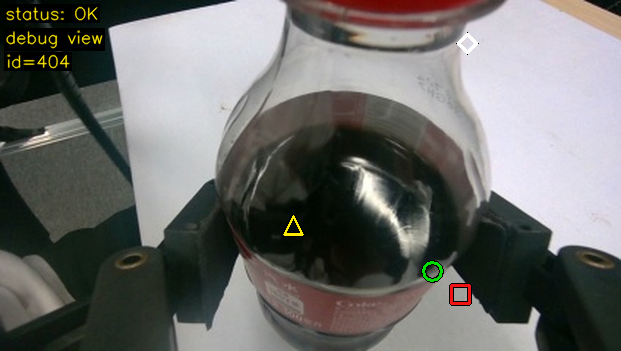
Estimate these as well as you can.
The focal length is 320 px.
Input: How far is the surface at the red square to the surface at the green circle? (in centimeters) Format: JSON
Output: {"value_cm": 13.4}
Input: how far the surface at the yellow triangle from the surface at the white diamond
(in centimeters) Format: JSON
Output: {"value_cm": 35.2}
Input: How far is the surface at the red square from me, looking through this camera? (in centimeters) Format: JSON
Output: {"value_cm": 18.1}
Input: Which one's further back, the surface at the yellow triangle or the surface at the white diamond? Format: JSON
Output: {"value": "surface at the white diamond"}
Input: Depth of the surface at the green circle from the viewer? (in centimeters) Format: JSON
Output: {"value_cm": 7.0}
